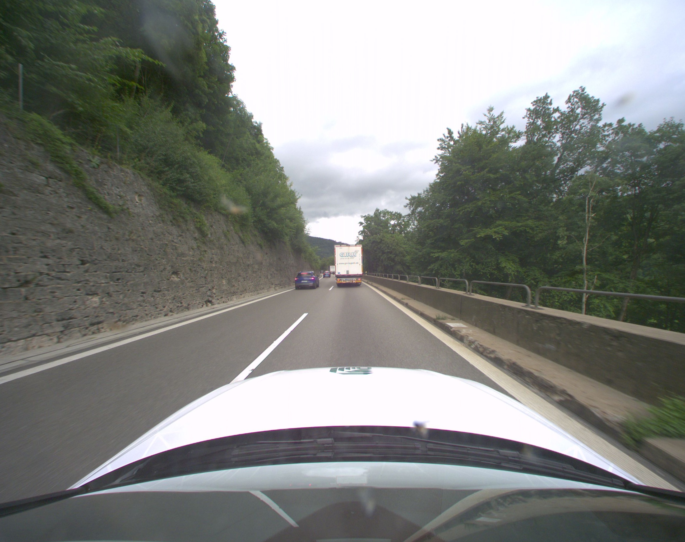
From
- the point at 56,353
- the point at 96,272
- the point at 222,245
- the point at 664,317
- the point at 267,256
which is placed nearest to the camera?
the point at 56,353

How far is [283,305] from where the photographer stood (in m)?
11.5

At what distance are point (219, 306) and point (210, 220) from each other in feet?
15.8

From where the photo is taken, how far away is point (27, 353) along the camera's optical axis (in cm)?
483

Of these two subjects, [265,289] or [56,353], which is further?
[265,289]

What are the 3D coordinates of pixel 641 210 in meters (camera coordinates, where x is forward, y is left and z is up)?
(25.01, -28.72, 5.69)

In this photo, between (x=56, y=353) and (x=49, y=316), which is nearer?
(x=56, y=353)

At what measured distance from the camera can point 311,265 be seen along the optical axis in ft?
170

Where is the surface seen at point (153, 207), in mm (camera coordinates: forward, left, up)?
(9435, 7136, 2233)

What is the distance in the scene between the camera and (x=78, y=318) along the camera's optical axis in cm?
592

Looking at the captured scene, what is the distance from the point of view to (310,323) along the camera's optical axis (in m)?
7.51

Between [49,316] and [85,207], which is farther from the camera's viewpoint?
[85,207]

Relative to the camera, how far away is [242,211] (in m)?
17.1

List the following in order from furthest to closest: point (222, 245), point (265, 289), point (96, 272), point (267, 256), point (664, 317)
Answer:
1. point (664, 317)
2. point (267, 256)
3. point (265, 289)
4. point (222, 245)
5. point (96, 272)

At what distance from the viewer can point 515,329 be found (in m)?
4.76

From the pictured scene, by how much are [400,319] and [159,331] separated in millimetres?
6748

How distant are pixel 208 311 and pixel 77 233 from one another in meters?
4.71

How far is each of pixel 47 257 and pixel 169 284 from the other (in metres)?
3.59

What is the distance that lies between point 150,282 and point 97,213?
2380 millimetres

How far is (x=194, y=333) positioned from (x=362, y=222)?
62.2 metres

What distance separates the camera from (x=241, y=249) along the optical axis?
16423mm

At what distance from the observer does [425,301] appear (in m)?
10.5

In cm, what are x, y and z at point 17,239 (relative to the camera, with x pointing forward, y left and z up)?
(524, 674, 60)
